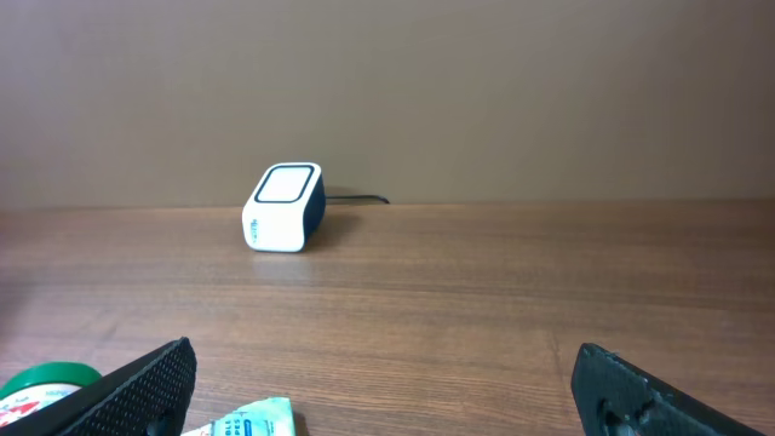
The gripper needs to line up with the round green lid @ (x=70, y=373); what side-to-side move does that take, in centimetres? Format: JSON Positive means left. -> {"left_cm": 22.2}
